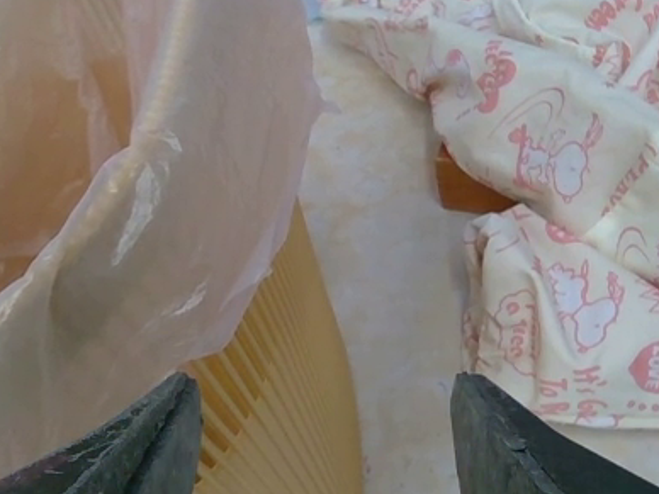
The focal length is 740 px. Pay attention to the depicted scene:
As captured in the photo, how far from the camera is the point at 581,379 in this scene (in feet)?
1.123

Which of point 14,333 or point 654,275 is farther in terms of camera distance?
point 654,275

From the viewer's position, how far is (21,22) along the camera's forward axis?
0.293 metres

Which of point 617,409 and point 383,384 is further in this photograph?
point 383,384

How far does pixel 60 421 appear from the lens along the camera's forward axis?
0.130 metres

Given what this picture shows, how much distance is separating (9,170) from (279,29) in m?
0.205

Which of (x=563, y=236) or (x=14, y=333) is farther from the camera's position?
(x=563, y=236)

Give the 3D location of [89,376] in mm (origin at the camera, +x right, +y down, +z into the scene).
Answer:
(-43, 23, 133)

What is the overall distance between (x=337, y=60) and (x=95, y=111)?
0.317 metres

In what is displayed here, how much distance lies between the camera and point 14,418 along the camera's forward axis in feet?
0.401

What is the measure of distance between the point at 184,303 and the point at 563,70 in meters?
0.313

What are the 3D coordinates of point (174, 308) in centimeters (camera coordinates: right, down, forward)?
(-3.0, 1.2, 14.4)

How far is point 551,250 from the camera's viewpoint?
39.0cm

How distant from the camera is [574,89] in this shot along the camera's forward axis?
0.388 m

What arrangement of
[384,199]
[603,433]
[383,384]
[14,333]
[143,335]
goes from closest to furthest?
[14,333] < [143,335] < [603,433] < [383,384] < [384,199]

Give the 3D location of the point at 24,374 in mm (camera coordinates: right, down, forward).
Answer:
(-51, 21, 122)

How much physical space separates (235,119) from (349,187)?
1.210ft

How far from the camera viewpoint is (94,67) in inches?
12.18

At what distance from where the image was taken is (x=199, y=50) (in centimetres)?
15.2

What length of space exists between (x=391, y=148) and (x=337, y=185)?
0.161 ft

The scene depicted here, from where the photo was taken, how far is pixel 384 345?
1.447 ft

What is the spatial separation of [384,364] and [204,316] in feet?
0.960

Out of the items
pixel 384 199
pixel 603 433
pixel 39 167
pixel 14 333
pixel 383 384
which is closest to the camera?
pixel 14 333
